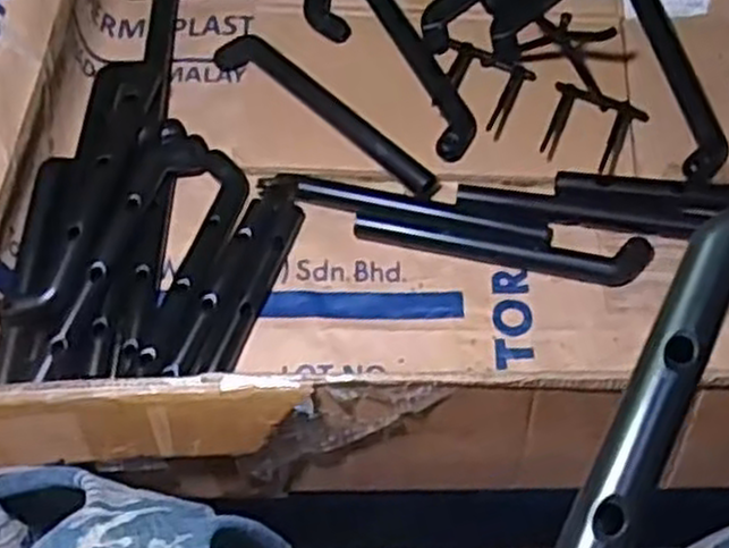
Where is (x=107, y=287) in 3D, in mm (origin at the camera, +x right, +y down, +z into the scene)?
(-201, 11, 696)

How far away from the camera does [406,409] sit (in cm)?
55.6

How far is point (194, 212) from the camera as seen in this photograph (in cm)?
74.4

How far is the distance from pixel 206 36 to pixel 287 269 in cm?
25.5

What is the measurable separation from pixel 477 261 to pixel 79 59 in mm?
397

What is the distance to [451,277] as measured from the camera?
726mm

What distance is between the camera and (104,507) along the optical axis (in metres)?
0.43

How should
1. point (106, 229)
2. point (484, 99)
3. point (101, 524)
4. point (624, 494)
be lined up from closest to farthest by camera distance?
point (624, 494)
point (101, 524)
point (106, 229)
point (484, 99)

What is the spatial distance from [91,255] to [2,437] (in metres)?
0.17

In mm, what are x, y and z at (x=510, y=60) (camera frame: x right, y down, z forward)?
(133, -194, 792)

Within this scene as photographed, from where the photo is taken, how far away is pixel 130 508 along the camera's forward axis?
0.44m

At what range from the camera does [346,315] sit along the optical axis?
28.05 inches

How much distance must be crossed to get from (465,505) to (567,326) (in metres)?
0.23

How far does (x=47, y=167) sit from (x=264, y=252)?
19.5cm

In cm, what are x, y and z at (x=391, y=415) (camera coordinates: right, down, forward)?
(1.8, 9.1, 56.8)

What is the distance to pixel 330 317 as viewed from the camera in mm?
711

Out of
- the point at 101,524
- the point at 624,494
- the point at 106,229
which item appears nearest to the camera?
the point at 624,494

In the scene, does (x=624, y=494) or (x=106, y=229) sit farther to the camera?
(x=106, y=229)

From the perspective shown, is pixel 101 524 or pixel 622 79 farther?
pixel 622 79

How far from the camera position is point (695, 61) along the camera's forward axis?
797 mm

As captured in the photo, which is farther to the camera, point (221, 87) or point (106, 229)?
point (221, 87)

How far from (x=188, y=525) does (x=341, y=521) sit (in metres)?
0.43

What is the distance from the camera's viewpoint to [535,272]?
0.72m
